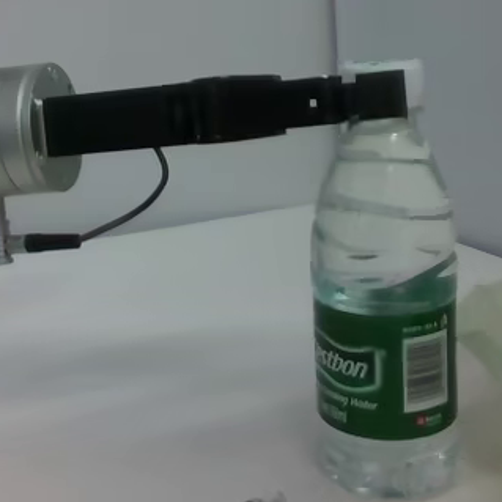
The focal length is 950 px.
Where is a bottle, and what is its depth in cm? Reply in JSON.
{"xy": [381, 239], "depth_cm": 37.4}
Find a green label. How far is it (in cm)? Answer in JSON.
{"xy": [386, 365], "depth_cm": 37.8}
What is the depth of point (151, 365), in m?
0.544
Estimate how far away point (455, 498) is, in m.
0.391
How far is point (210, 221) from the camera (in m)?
0.861
